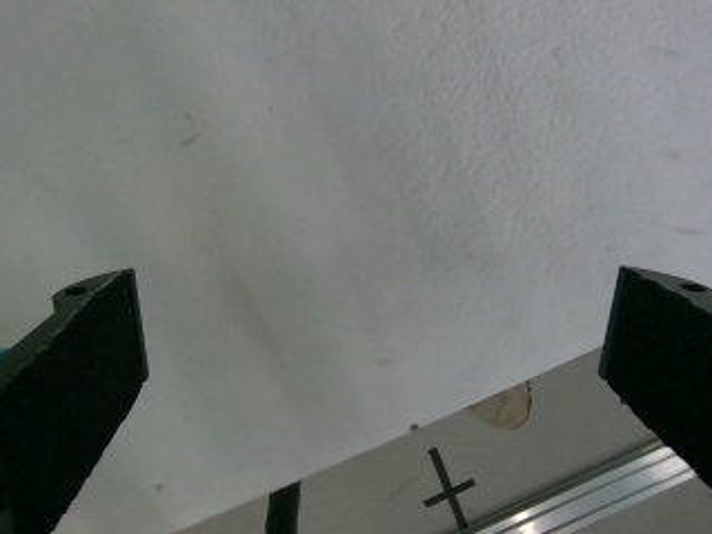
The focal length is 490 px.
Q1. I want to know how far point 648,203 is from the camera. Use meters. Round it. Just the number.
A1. 0.15

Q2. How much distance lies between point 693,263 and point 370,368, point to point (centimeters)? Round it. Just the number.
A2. 10

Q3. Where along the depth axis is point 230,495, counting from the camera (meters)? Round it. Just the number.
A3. 0.14

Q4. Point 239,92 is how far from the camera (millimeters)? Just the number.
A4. 119

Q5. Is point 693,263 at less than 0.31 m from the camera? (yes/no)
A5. Yes.

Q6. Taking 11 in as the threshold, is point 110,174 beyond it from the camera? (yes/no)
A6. No.

